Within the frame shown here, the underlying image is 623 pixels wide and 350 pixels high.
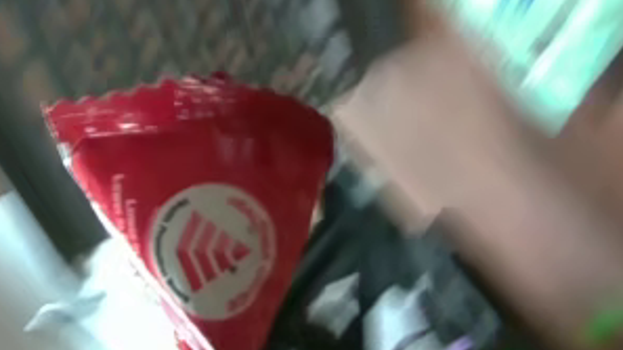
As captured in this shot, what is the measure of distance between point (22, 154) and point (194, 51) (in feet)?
0.396

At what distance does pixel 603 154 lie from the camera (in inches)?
12.67

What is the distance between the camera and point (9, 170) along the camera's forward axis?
1.270 ft

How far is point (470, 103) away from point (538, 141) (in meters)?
0.067

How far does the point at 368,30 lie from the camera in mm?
464

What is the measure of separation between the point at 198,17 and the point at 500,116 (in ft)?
0.605

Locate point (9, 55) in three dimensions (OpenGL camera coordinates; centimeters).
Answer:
(-17.0, 6.7, -36.1)

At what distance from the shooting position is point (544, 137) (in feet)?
1.204

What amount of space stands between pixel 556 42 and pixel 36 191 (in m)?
0.299

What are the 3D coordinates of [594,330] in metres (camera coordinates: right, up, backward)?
(0.161, -0.089, -0.420)

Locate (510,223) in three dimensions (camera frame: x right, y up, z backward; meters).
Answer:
(0.127, -0.031, -0.466)

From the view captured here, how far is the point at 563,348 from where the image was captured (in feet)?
1.572

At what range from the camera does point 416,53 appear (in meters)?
0.483

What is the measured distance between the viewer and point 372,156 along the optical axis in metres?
0.744

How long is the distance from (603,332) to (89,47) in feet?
1.094

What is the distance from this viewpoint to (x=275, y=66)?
44.1 centimetres

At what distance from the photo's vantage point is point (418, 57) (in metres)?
0.483
